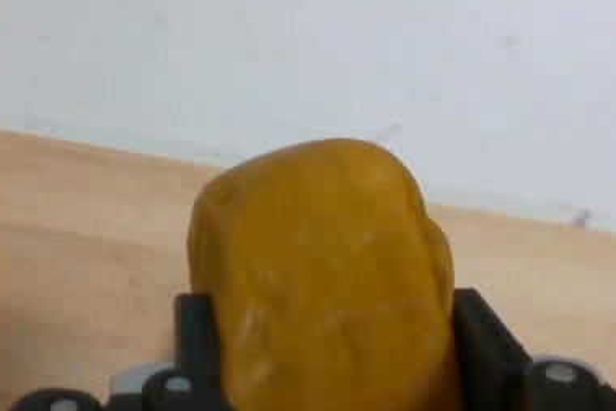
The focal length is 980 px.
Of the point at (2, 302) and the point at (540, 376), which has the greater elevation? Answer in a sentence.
The point at (540, 376) is higher.
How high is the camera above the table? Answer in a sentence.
The camera is at 0.40 m.
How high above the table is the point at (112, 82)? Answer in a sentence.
Its height is 0.00 m.
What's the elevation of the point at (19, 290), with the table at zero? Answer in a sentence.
It's 0.02 m up.
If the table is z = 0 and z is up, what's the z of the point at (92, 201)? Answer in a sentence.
Its height is 0.02 m.
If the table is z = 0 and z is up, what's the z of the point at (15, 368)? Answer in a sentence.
It's 0.02 m up.
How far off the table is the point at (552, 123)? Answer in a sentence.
Its height is 0.00 m.
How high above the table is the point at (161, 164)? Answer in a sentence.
Its height is 0.02 m.
